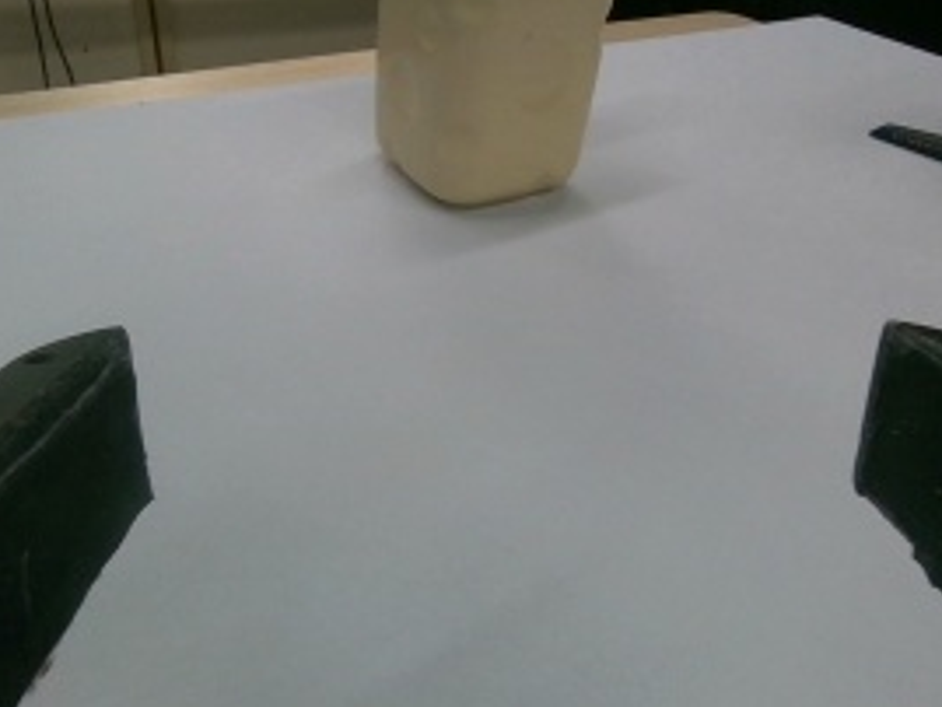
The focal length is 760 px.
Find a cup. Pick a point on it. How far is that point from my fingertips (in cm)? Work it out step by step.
Where the fingertips would meet: at (489, 354), depth ≈ 11.4 cm
Cup: at (488, 50), depth ≈ 29.6 cm
Forward = object depth - fingertip depth = 29.6 - 11.4 = 18.2 cm
Right of the fingertips ≈ 1.5 cm
Down from the fingertips ≈ -10.6 cm
Distance = sqrt(forward^2 + right^2 + down^2) = sqrt(18.2^2 + 1.5^2 + (-10.6)^2) = 21.1 cm
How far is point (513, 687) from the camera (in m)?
0.17
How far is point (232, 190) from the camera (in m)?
0.35
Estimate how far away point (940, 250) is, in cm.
34.8
